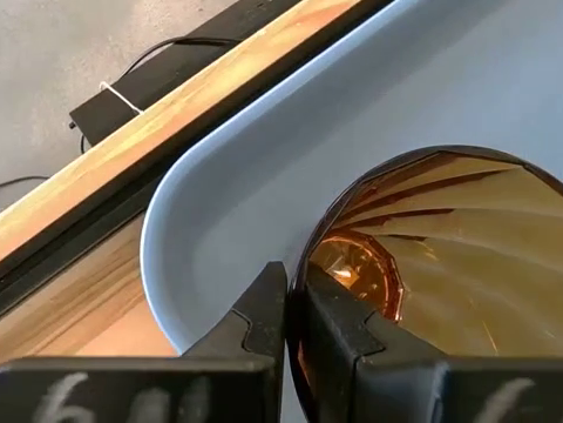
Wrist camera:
### Which is nearer to the camera, would you say: the spot at pixel column 140, row 52 or the spot at pixel column 61, row 202?
a: the spot at pixel column 140, row 52
b: the spot at pixel column 61, row 202
b: the spot at pixel column 61, row 202

### What's the range from the camera to the spot at pixel column 477, row 341?
a: 0.128 m
b: 0.264 m
a: 0.128 m

### Would you say the spot at pixel column 462, row 180 sits under 0.1 m away from the camera?
a: No
b: Yes
a: No

### The spot at pixel column 507, row 75 is how far from the camera?
a: 0.031 m
b: 0.226 m
c: 0.060 m
d: 0.116 m
b: 0.226 m

### So how far away from us is the spot at pixel column 256, row 178 in this picture?
a: 0.201 m
b: 0.119 m
a: 0.201 m

### Estimate how far from the lens the spot at pixel column 260, row 329 is.
a: 0.114 m
b: 0.066 m
c: 0.198 m
d: 0.342 m
b: 0.066 m

### I need the actual distance from the spot at pixel column 462, row 180 to the spot at pixel column 260, row 329, not the on-screen one.
a: 0.195 m
b: 0.416 m
c: 0.043 m
d: 0.091 m
d: 0.091 m

